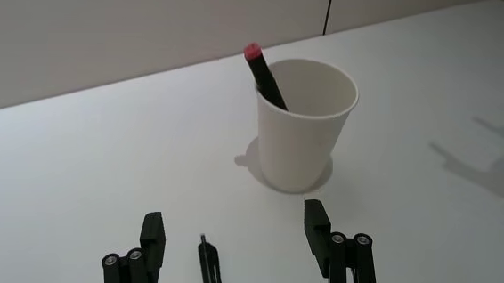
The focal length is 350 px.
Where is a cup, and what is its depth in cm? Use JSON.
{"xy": [296, 136], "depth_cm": 32.2}
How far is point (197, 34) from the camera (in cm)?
55.4
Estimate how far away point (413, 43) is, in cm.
64.0
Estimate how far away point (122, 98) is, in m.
0.514
